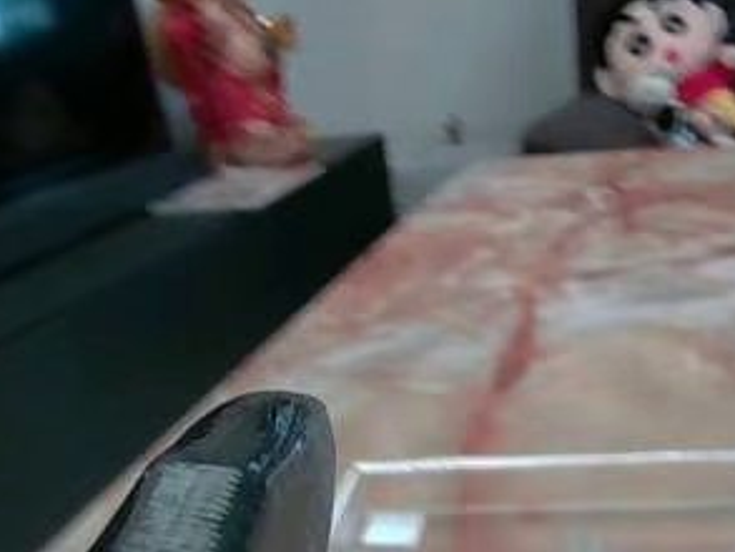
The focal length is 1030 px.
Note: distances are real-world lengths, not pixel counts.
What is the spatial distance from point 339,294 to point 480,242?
0.12 metres

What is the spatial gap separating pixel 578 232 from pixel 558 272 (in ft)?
0.30

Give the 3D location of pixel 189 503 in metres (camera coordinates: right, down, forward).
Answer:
(-0.012, 0.016, 0.073)

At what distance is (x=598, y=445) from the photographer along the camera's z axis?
0.41 metres

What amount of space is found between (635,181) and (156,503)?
31.34 inches

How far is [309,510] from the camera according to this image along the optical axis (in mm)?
91

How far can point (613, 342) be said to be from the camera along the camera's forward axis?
20.05 inches

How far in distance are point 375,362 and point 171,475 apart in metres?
0.46

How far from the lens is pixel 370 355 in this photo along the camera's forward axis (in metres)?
0.55

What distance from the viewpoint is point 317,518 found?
0.309ft

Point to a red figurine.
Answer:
(229, 58)

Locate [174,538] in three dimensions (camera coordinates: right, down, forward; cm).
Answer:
(-1.3, 1.8, 6.9)

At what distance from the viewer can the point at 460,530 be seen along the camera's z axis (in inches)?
14.22

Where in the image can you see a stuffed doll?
[678,58]

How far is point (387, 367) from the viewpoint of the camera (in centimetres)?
52.7

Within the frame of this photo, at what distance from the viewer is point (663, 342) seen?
49.8 centimetres
